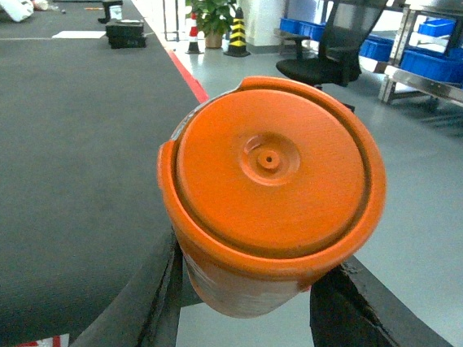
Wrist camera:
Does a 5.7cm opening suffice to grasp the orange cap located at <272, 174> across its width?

yep

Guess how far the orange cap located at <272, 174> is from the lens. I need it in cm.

6.7cm

